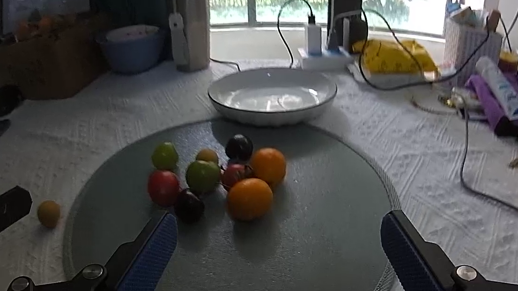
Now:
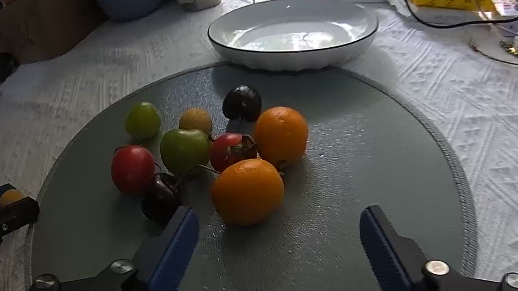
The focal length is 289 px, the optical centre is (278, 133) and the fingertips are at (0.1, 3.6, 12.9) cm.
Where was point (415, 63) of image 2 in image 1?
[364, 118]
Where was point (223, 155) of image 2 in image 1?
[233, 176]
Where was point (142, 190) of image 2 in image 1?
[173, 200]
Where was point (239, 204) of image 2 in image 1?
[246, 205]
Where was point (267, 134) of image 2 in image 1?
[260, 164]
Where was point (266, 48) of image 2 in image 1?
[253, 108]
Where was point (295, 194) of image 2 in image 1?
[278, 203]
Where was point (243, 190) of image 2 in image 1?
[249, 196]
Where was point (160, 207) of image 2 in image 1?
[190, 210]
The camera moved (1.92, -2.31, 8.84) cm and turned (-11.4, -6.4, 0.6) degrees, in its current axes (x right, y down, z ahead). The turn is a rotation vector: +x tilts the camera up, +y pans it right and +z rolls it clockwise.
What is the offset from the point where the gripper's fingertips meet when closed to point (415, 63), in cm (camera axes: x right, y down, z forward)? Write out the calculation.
Same point in image 1: (364, 118)
Lens distortion: too large to triangulate
Depth by eye ≈ 25.9 cm
Right of the camera ≈ 13.7 cm
Down from the camera ≈ -6.9 cm
Offset = (right, down, depth) − fingertips = (13.7, -6.9, 25.9) − (0.1, 3.6, 12.9) = (13.6, -10.5, 13.0) cm
Would closing now pinch that exact spot? no
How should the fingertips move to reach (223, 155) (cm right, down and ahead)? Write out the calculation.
Same point in image 1: (233, 176)
Lens distortion: small
Corrected for the turn = (233, 176) rotated by (11.4, 6.4, -0.6) degrees = (266, 118)
Disparity in x = 266 − 223 = 43 px
Pixels from centre = 266 − 278 = -12 px
Depth = (focal length × move right − pixels from centre × move ahead) / disparity = (289 × 1.92 − (-12) × 8.84) / 43 = (554.88 − (-106.08)) / 43 = 660.96 / 43 = 15.4 cm
Right of the camera = (x − centre x) × depth / focal length = (223 − 278) × 15.4 / 289 = -2.9 cm
Down from the camera = (y − centre y) × depth / focal length = (155 − 133) × 15.4 / 289 = 1.2 cm
Offset = (right, down, depth) − fingertips = (-2.9, 1.2, 15.4) − (0.1, 3.6, 12.9) = (-3.0, -2.4, 2.5) cm
Would closing now pinch that exact spot? no
